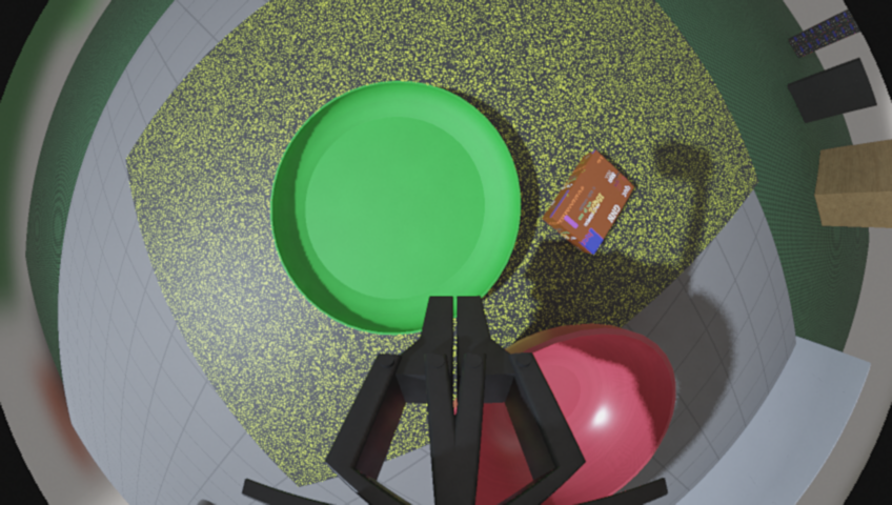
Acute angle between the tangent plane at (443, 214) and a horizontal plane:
0 deg
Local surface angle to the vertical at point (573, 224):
89 deg
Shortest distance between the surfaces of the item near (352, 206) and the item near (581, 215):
1.9 cm
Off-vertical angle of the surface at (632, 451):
15 deg
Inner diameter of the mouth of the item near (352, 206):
14.7 cm
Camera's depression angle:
86 deg
